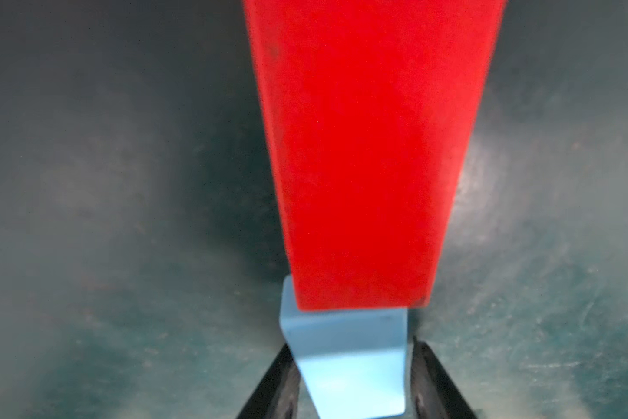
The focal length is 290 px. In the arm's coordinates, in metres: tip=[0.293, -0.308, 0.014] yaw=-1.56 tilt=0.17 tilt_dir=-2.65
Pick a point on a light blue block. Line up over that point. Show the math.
Light blue block: pixel (348, 367)
Spot straight below the gripper: (356, 362)
Gap right in the picture ~ -0.003 m
Gap up in the picture ~ 0.014 m
Picture right, in the arm's axes = (cos(yaw), sin(yaw)) = (cos(-1.56), sin(-1.56)) = (0.011, -1.000)
Picture up, in the arm's axes = (-sin(yaw), cos(yaw)) = (1.000, 0.011)
Move = gap right * picture right + gap up * picture up = -0.003 * (0.011, -1.000) + 0.014 * (1.000, 0.011) = (0.014, 0.003) m
New position = tip + move = (0.293, -0.308) + (0.014, 0.003) = (0.307, -0.305) m
Length of the move = sqrt(0.014**2 + 0.003**2) = 0.014 m
Lined up to begin with (within 0.02 m)? 0.014 < 0.02, so yes
